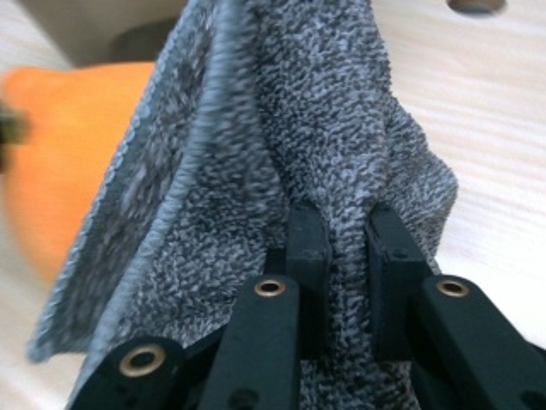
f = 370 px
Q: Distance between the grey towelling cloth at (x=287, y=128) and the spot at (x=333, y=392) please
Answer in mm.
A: Looks like 67 millimetres.
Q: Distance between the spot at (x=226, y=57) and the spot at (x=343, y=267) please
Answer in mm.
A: Looks like 58 millimetres.
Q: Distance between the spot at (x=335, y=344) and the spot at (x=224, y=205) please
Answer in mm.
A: Looks like 47 millimetres.
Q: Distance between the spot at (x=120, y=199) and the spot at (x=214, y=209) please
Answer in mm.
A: Looks like 23 millimetres.
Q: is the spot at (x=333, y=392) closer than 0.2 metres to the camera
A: Yes.
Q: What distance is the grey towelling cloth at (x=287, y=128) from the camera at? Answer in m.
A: I'd estimate 0.101 metres.
